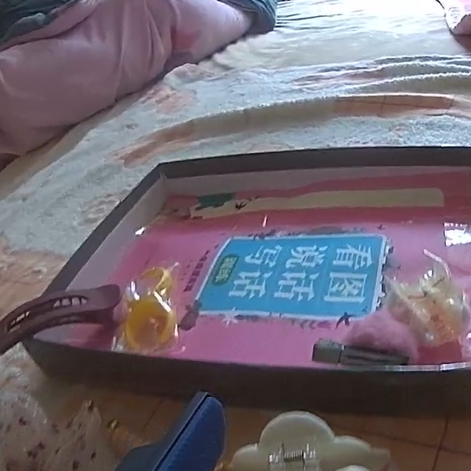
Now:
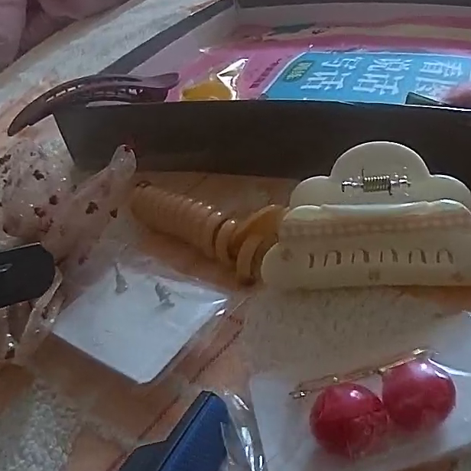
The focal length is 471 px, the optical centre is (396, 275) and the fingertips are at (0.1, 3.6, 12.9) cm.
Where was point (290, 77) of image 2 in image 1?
[218, 279]
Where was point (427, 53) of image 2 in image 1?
[341, 232]
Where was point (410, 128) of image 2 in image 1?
[320, 379]
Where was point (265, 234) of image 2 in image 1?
out of view
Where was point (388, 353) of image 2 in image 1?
out of view
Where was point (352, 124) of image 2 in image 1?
[272, 376]
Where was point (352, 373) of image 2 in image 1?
out of view
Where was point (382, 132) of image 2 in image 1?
[297, 384]
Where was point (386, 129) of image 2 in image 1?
[300, 381]
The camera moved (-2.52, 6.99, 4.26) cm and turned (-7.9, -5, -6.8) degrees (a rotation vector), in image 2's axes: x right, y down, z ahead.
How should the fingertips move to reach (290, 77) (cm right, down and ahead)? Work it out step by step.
Match in image 1: (218, 279)
Lens distortion: too large to triangulate
Estimated depth ~ 26.9 cm
Right of the camera ~ -6.6 cm
Down from the camera ~ -12.3 cm
Offset = (right, down, depth) - fingertips = (-6.6, -12.3, 26.9) - (0.1, 3.6, 12.9) = (-6.7, -15.9, 14.0) cm
Between the fingers? no
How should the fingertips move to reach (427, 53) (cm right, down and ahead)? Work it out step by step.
Match in image 1: (341, 232)
Lens distortion: too large to triangulate
Estimated depth ~ 29.1 cm
Right of the camera ~ 2.1 cm
Down from the camera ~ -15.0 cm
Offset = (right, down, depth) - fingertips = (2.1, -15.0, 29.1) - (0.1, 3.6, 12.9) = (2.0, -18.6, 16.2) cm
Between the fingers? no
